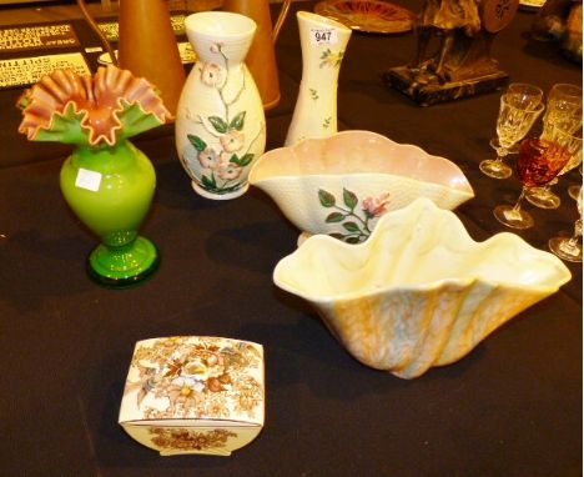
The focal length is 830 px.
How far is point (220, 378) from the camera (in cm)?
76.1
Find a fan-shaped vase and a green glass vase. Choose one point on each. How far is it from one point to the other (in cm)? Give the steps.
Fan-shaped vase: pixel (355, 182), depth ~ 89.2 cm
Green glass vase: pixel (112, 209), depth ~ 85.0 cm
Difference across the image ~ 25.4 cm
Depth difference = 89.2 - 85.0 = 4.2 cm
Straight-line distance = sqrt(difference across the image**2 + depth difference**2) = sqrt(25.4**2 + 4.2**2) = 25.7 cm
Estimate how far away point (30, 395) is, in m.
0.807
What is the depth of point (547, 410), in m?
0.828
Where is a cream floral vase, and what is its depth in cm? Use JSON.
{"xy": [220, 106], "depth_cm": 95.0}
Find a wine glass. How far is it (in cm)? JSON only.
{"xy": [532, 175], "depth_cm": 101.7}
